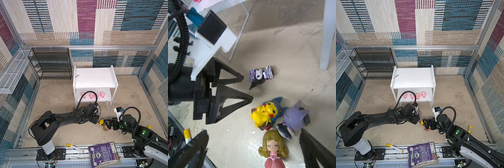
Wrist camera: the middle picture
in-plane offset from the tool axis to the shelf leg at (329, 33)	Right 8.8 cm, then up 8.6 cm.
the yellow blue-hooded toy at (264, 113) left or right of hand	Right.
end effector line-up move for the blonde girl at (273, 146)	Right 3.3 cm, then down 7.1 cm.
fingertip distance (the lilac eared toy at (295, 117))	8.5 cm.
